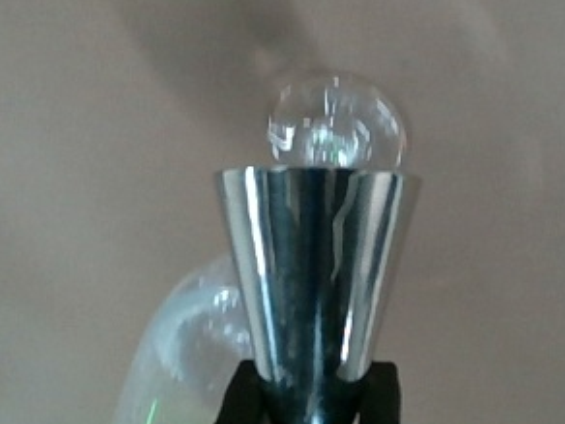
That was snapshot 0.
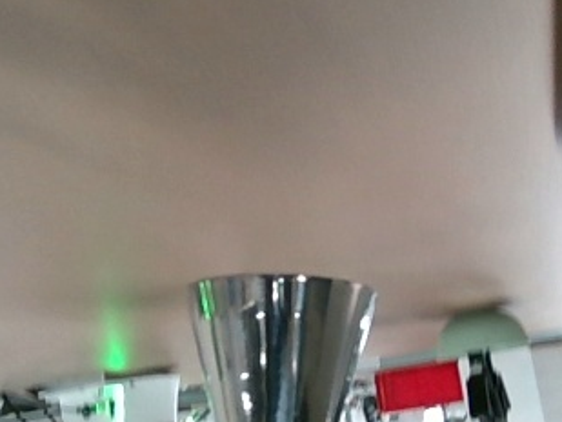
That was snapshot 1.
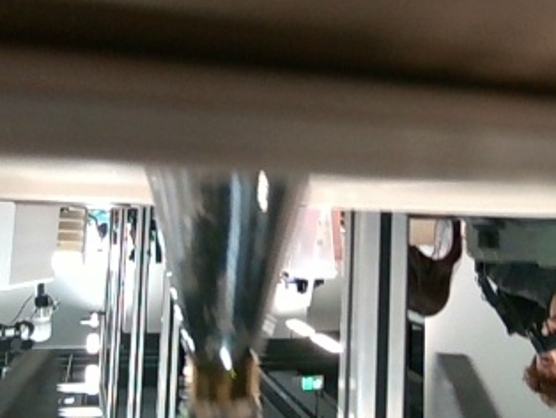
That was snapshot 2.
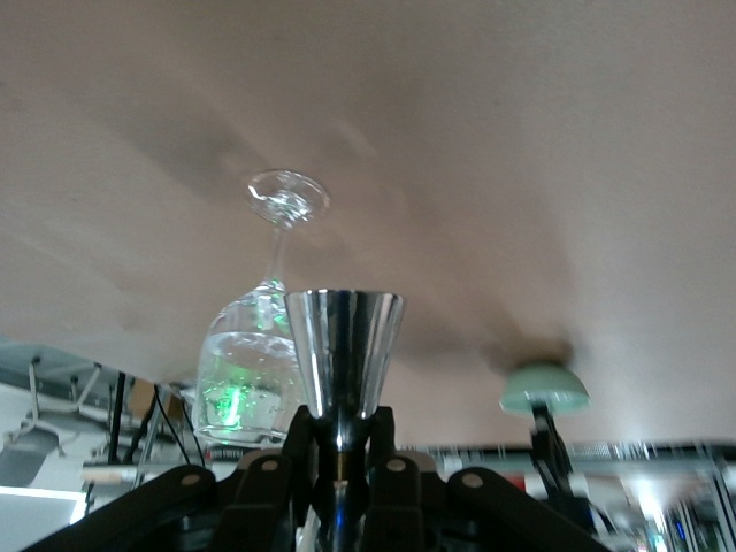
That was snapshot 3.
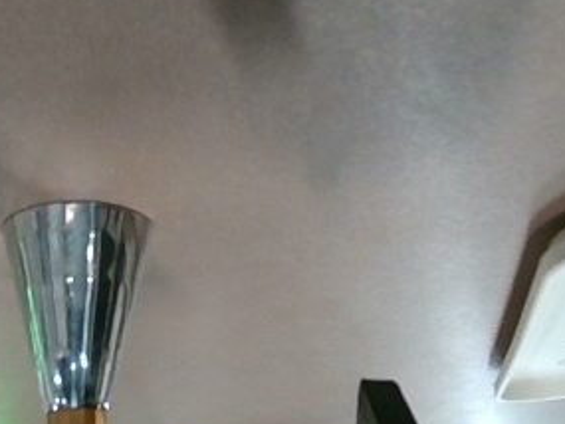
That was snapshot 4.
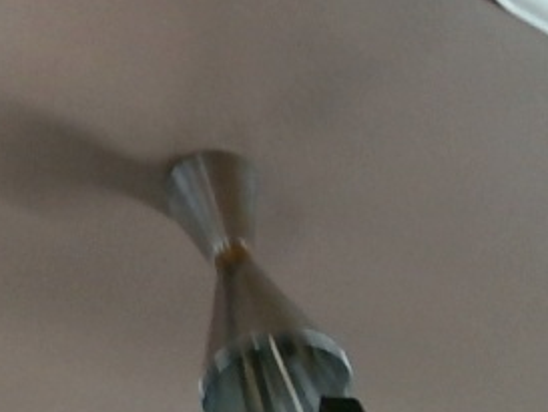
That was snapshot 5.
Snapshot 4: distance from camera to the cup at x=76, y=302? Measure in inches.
7.6 in.
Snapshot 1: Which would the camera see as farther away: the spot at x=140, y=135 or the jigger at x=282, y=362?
The spot at x=140, y=135.
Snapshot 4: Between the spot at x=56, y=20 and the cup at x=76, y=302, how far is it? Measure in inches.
3.6 in.
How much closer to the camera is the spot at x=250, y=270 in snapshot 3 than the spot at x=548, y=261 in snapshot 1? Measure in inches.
5.3 in.
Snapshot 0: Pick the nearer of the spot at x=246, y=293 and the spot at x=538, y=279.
The spot at x=246, y=293.
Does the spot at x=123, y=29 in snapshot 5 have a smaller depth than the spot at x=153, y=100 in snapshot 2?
No.
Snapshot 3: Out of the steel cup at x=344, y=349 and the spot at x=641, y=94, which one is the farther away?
The spot at x=641, y=94.
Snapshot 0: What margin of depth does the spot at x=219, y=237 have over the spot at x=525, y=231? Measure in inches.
2.5 in.
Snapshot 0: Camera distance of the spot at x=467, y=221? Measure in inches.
15.0 in.
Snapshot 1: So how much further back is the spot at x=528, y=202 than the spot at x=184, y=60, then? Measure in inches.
8.0 in.
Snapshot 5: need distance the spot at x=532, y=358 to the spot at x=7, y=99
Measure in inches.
12.4 in.
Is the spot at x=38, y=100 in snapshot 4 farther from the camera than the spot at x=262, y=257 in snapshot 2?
Yes.
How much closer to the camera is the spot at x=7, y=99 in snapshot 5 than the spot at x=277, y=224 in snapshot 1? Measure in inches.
3.2 in.
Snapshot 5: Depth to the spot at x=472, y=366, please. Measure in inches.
17.4 in.
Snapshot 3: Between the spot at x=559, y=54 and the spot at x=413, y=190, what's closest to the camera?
The spot at x=559, y=54.
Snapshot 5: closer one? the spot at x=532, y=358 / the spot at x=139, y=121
The spot at x=139, y=121.
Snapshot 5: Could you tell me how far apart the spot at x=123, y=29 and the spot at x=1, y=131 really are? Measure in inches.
2.5 in.
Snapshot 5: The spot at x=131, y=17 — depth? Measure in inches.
11.2 in.
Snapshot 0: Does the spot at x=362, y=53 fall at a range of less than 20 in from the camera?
Yes.
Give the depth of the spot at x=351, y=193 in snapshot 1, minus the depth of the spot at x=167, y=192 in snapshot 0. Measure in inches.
-3.4 in.
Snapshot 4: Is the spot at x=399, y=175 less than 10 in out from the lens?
Yes.
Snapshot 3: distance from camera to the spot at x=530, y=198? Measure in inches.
14.2 in.
